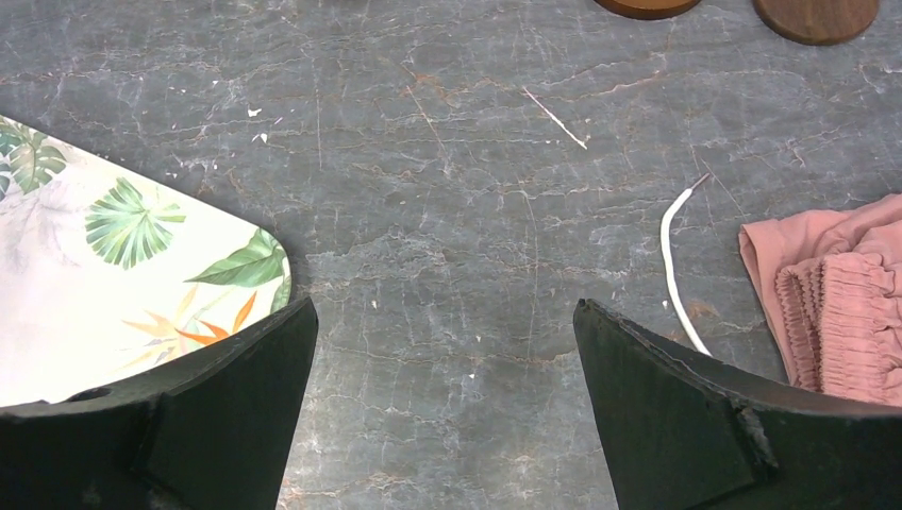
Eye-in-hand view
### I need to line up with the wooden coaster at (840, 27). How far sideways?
It's 11.7 inches right.

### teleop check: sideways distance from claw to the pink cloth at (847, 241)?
Probably 9.7 inches right.

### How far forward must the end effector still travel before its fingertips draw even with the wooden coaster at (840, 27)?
Roughly 10.6 inches.

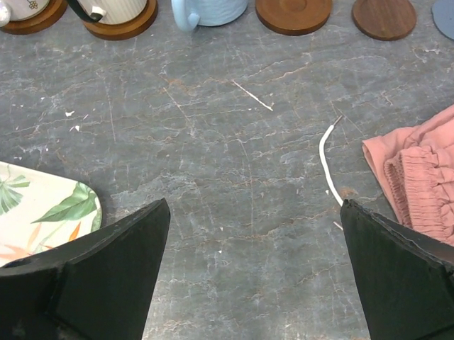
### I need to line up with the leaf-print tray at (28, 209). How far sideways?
It's 9.8 inches left.

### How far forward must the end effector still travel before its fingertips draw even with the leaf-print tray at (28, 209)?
Roughly 3.8 inches.

